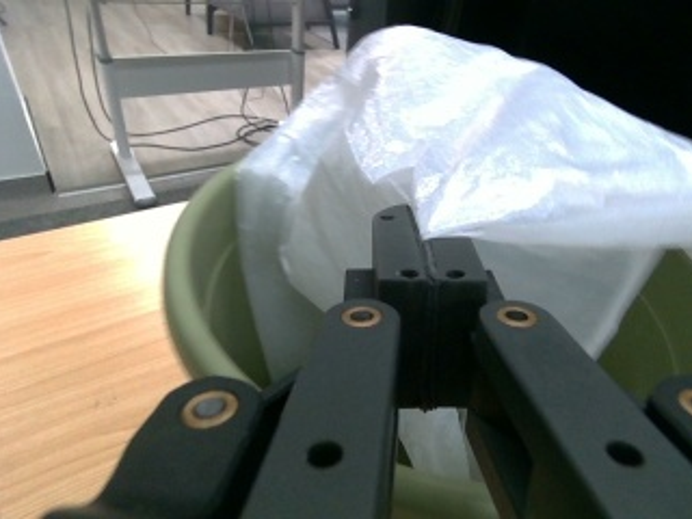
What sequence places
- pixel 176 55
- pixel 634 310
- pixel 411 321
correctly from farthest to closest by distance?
1. pixel 176 55
2. pixel 634 310
3. pixel 411 321

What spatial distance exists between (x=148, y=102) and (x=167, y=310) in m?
2.551

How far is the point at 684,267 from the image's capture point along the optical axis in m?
0.186

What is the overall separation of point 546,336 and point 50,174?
194.2cm

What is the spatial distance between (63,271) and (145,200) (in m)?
1.289

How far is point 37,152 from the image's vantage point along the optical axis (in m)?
1.618

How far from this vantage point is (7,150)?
1.566 m

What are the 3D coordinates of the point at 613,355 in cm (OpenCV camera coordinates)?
(12.8, 4.6, 21.4)

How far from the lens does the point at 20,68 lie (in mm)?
2592

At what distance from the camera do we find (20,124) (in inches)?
61.03

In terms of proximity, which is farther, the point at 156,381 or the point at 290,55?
the point at 290,55

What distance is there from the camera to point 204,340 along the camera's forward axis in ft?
0.439

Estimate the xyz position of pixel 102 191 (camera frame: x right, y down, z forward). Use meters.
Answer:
(-0.844, -0.238, 1.699)

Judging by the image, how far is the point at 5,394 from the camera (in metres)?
0.341

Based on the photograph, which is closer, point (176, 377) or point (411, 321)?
point (411, 321)

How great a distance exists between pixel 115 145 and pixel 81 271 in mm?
1703

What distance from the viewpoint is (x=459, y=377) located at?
0.092 m
